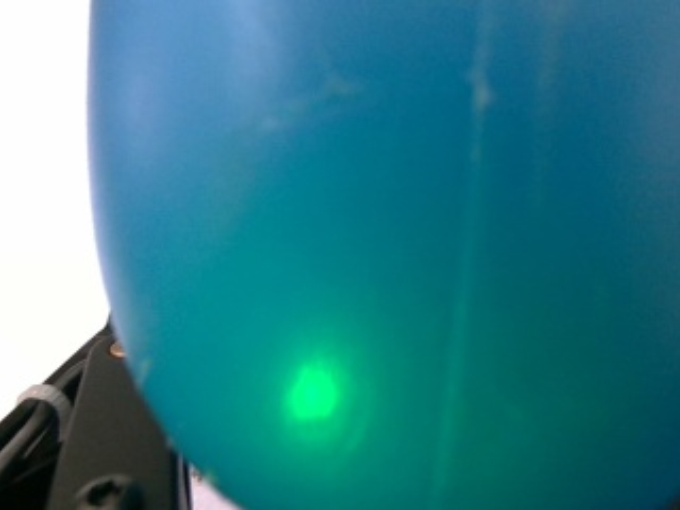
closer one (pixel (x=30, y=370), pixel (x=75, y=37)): pixel (x=30, y=370)
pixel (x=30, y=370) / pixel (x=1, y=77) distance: 19.5 cm
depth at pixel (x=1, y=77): 27.0 cm
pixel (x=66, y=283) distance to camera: 19.8 cm
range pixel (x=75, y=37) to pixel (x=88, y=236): 16.2 cm
